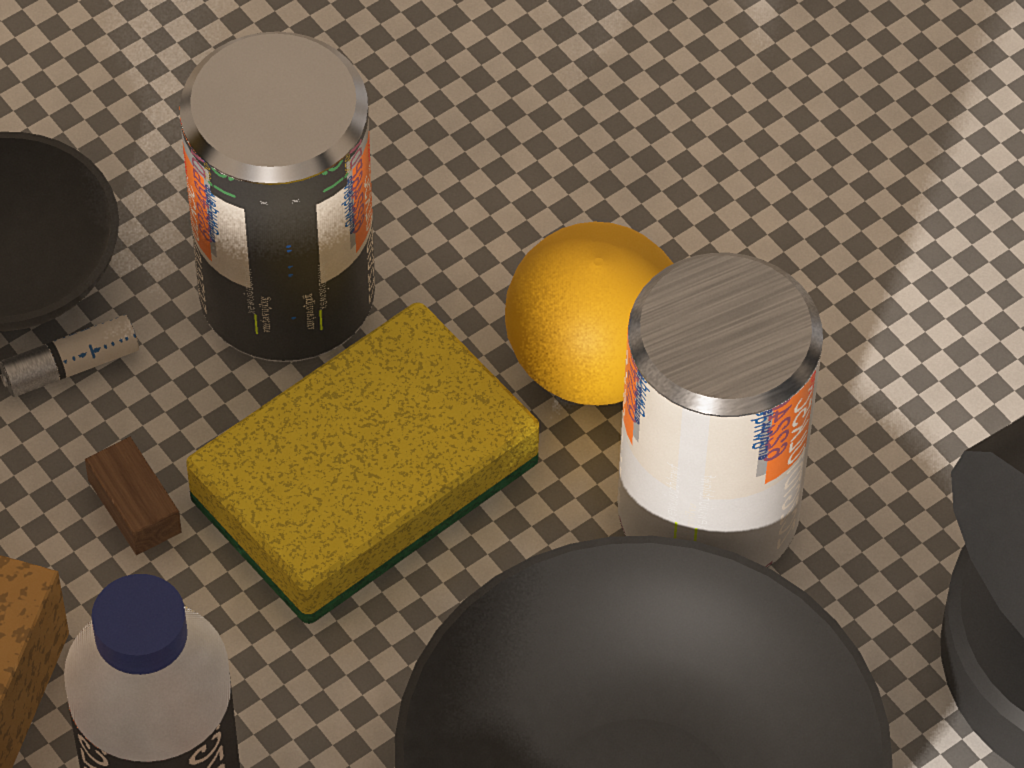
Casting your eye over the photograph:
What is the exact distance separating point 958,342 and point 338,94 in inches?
10.23

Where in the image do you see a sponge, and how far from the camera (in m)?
(363,461), 1.418 m

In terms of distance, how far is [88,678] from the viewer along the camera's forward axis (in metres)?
1.289

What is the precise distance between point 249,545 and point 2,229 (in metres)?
0.176

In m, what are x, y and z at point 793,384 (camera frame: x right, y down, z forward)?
(0.094, 0.000, 1.327)

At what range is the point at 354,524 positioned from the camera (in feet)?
4.607

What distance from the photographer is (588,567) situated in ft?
4.543

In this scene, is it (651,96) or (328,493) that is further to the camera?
(651,96)

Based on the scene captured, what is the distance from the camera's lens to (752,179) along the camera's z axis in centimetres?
152.0

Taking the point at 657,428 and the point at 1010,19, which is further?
the point at 1010,19

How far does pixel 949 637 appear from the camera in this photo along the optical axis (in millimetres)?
1383

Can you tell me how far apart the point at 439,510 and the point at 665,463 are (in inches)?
3.94

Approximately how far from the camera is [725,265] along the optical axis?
1.351 meters

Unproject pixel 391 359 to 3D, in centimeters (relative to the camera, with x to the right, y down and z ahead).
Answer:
(-4.4, -0.9, 144.2)

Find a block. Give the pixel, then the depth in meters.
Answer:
(133, 495), 1.423 meters

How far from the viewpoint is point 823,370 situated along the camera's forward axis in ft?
4.833

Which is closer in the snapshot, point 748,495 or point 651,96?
point 748,495

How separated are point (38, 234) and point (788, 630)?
33.2cm

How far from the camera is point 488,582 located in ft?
4.497
